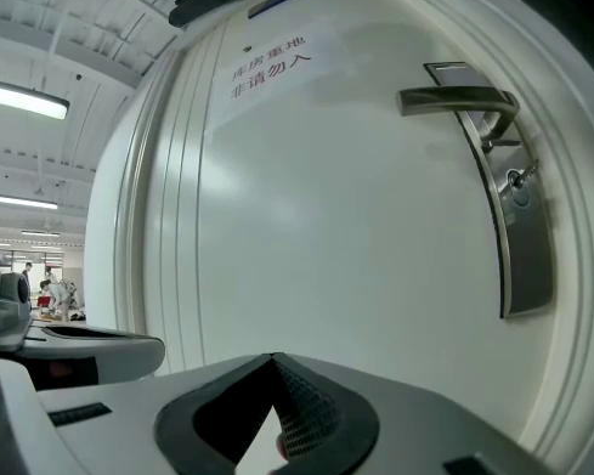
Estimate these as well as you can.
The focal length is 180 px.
In this image, the depth of the spot at (x=294, y=126) is roughly 26 cm.
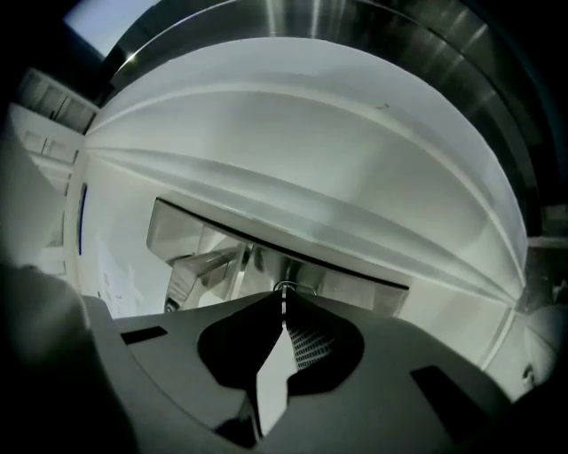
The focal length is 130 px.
In this image, the depth of the handle at pixel (x=206, y=265) is roughly 8 cm.
